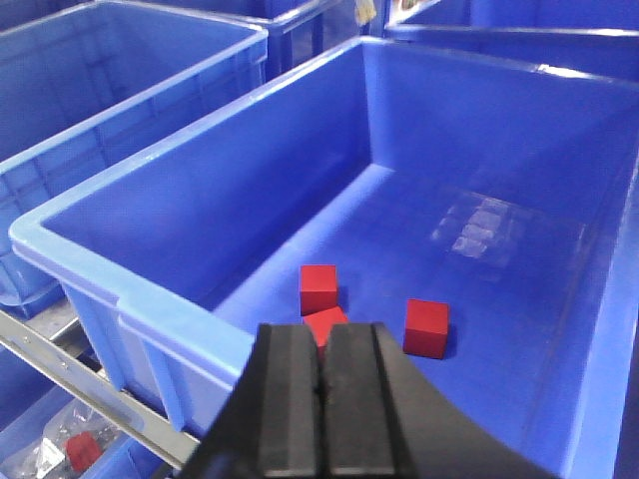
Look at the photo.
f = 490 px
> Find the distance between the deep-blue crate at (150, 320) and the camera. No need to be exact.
It's roughly 25 centimeters from the lens.
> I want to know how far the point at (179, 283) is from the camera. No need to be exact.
I'd estimate 46 centimeters.
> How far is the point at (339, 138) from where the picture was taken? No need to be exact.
Looks like 63 centimeters.
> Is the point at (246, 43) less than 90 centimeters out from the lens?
yes
